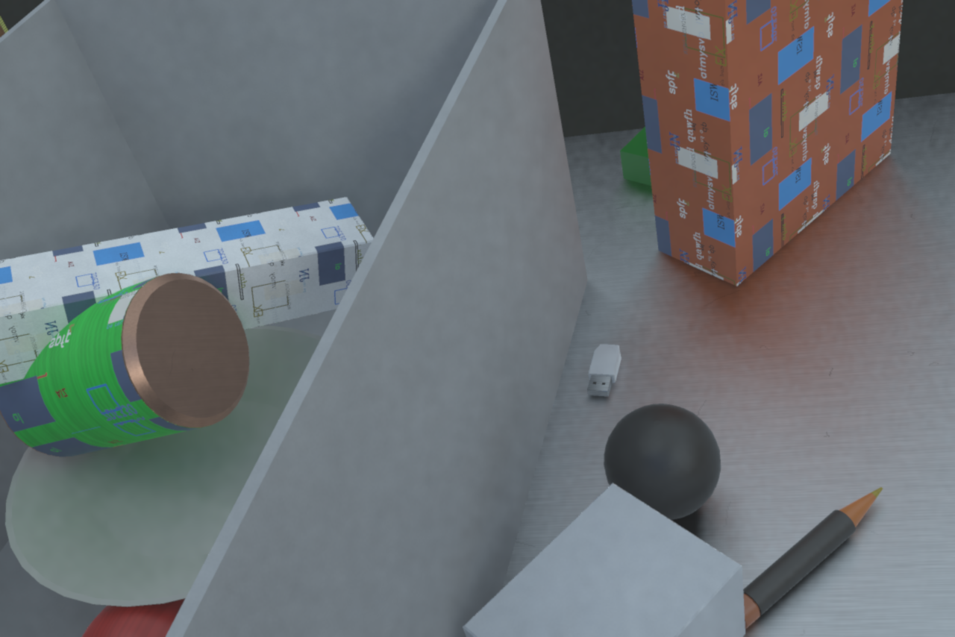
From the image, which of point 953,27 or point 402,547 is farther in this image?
point 953,27

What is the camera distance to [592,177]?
73.7 centimetres

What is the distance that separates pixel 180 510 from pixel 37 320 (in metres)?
0.12

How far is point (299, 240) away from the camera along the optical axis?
51.9 cm

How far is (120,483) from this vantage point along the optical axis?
0.53 m

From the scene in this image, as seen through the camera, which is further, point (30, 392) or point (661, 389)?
point (661, 389)

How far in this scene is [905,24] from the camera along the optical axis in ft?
3.42

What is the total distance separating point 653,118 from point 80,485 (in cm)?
37.5

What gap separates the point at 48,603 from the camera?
54.1cm

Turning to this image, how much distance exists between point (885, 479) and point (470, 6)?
12.66 inches

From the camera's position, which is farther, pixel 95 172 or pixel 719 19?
pixel 95 172

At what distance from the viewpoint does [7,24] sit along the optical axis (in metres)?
1.15

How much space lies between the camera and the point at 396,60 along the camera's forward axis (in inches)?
22.45

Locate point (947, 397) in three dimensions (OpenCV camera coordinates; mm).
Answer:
(245, 41, 526)

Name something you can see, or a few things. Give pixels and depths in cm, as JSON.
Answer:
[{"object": "can", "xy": [133, 370], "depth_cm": 44.3}, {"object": "ball", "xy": [664, 459], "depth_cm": 46.9}]

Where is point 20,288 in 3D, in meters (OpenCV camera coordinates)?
(-0.216, -0.014, 0.476)

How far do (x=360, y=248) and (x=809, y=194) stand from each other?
11.61 inches

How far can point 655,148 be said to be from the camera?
603 mm
